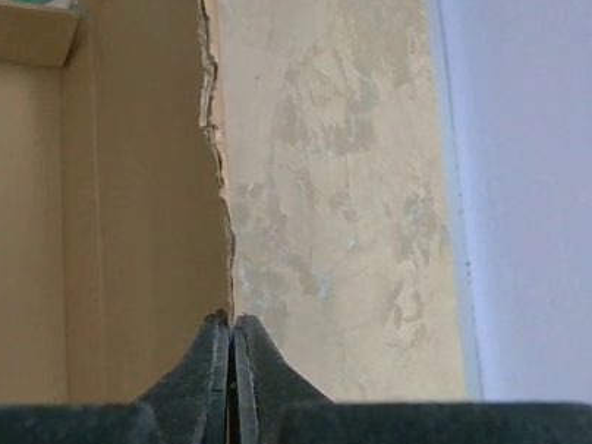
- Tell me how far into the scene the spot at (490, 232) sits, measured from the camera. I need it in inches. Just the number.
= 24
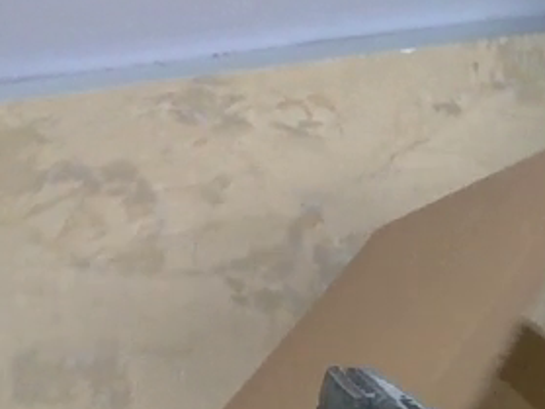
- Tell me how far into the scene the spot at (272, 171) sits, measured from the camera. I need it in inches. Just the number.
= 25
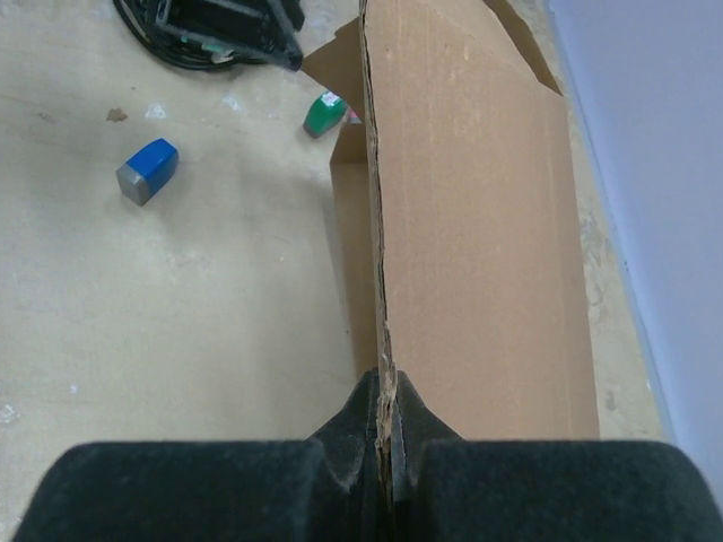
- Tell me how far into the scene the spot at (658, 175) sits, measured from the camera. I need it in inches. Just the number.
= 23
